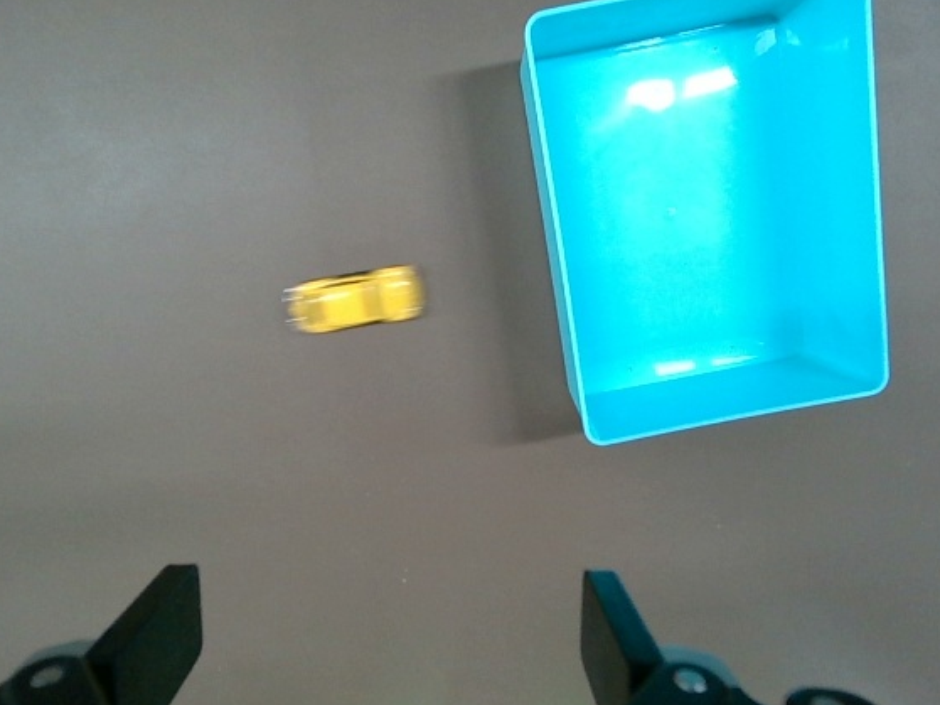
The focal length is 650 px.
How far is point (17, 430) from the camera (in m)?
0.608
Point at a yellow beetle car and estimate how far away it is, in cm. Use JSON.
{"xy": [378, 295], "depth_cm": 57.2}
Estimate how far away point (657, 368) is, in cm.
60.9
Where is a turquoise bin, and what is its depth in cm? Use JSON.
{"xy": [703, 135], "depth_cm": 56.8}
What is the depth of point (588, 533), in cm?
64.0
